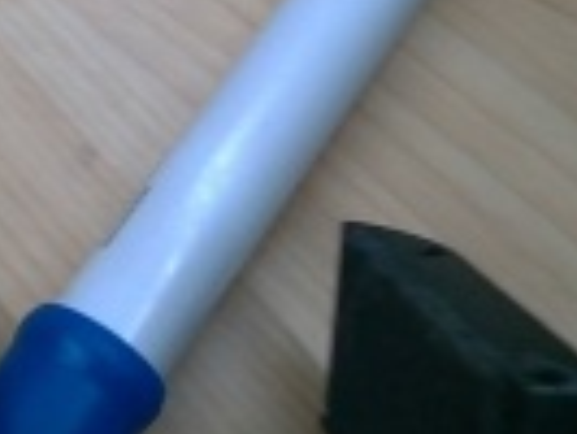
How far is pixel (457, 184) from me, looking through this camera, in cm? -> I'd say 12.9 centimetres.
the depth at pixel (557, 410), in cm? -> Maybe 6.8 centimetres.
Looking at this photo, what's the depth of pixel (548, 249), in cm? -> Looks like 12.9 centimetres.
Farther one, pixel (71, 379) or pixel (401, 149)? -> That's pixel (401, 149).
